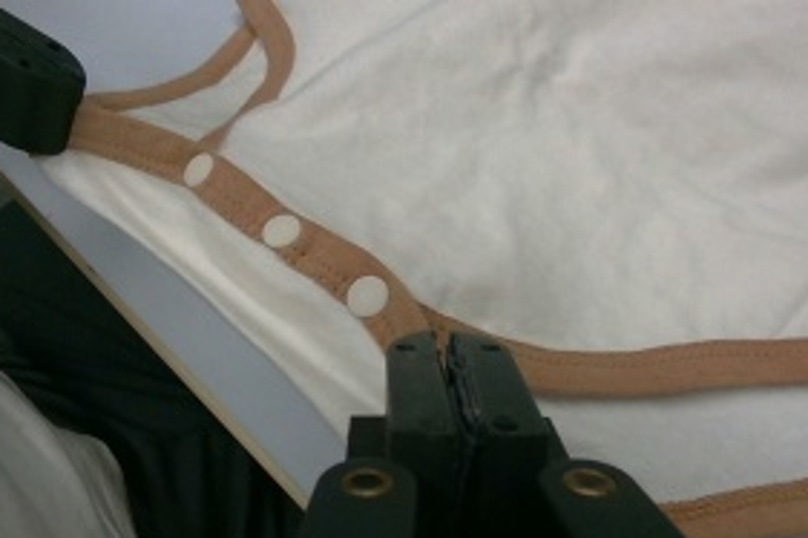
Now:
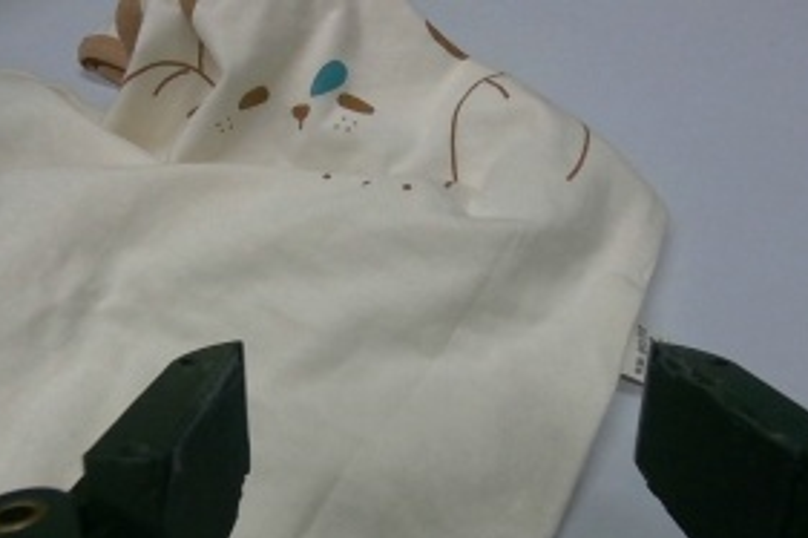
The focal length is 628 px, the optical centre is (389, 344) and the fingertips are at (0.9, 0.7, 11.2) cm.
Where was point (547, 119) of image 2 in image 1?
out of view
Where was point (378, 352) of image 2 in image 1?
out of view
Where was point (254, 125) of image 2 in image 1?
out of view
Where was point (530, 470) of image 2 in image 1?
out of view
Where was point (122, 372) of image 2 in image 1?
[578, 146]
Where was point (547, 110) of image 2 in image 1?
out of view
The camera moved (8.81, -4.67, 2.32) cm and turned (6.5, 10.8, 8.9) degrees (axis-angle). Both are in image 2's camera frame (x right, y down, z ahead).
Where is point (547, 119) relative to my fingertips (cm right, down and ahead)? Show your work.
Match in image 1: out of view, so can't triangulate
Depth ≈ 21.4 cm
Right of the camera = (x − centre x) × depth ÷ focal length = (547 − 389) × 21.4 ÷ 628 = 5.4 cm
Down from the camera = (y − centre y) × depth ÷ focal length = (119 − 344) × 21.4 ÷ 628 = -7.7 cm
Offset = (right, down, depth) − fingertips = (5.4, -7.7, 21.4) − (0.9, 0.7, 11.2) = (4.5, -8.4, 10.2) cm
Between the fingers? no
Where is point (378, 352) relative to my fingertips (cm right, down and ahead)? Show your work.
Match in image 1: out of view, so can't triangulate
Depth ≈ 18.1 cm
Right of the camera = (x − centre x) × depth ÷ focal length = (378 − 389) × 18.1 ÷ 628 = -0.3 cm
Down from the camera = (y − centre y) × depth ÷ focal length = (352 − 344) × 18.1 ÷ 628 = 0.2 cm
Offset = (right, down, depth) − fingertips = (-0.3, 0.2, 18.1) − (0.9, 0.7, 11.2) = (-1.2, -0.5, 6.9) cm
Between the fingers? no
